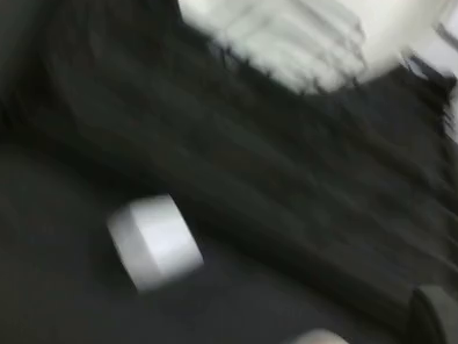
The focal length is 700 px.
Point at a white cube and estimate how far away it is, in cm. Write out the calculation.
Location: (152, 237)
Endpoints: (133, 202), (172, 279)
Span in pixels = √((172 - 133)² + (279 - 202)²) = 86 px
Actual span ≈ 5.7 cm
Distance from the camera = focal length × actual span / span in pixels = 700 × 5.7 / 86 = 46.4 cm
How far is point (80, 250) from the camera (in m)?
0.418
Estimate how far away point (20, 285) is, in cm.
38.2
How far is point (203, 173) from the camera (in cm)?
49.2
